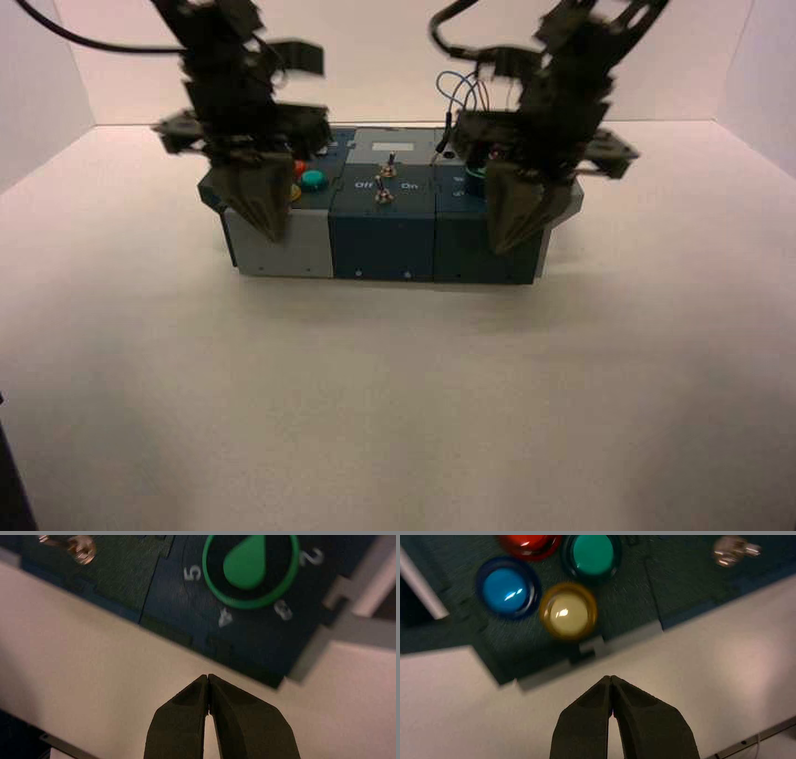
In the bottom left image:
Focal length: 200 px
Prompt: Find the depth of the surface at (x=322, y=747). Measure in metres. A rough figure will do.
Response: About 0.22m from the camera.

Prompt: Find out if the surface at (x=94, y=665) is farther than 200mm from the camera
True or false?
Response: true

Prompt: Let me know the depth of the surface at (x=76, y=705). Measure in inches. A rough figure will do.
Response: Looks like 11in.

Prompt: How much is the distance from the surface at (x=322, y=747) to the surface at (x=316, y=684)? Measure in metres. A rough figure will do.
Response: It's about 0.08m.

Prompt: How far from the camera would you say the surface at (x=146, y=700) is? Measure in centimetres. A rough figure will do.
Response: Estimated at 25cm.

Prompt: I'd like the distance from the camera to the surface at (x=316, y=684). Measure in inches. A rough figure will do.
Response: Close to 8in.

